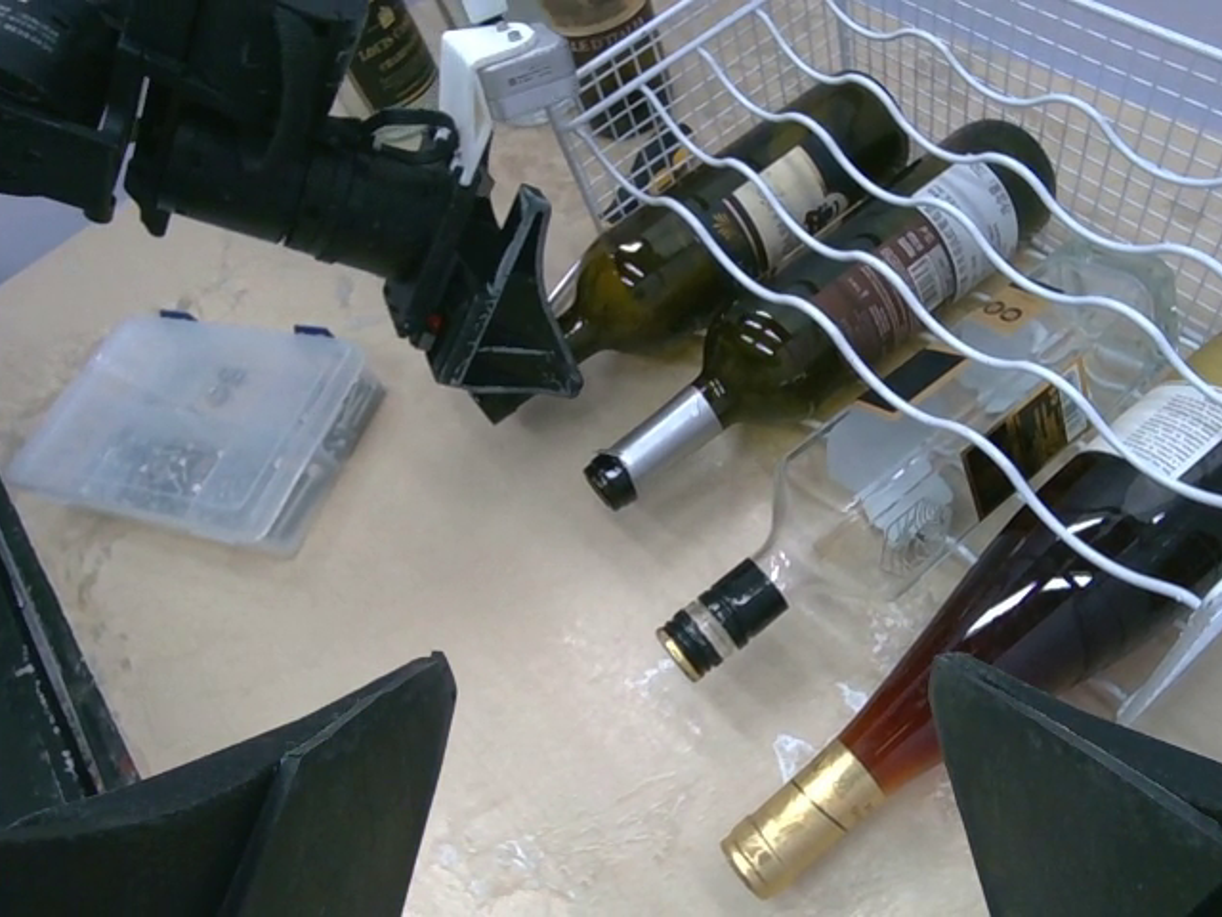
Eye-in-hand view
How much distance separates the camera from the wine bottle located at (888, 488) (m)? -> 0.349 m from the camera.
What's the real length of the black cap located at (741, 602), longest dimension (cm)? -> Estimated 5.3 cm.
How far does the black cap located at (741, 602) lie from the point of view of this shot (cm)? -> Estimated at 35.5 cm.
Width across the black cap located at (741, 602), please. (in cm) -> That'd be about 2.8 cm.
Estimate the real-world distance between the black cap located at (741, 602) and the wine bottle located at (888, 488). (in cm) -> That's roughly 7.9 cm.
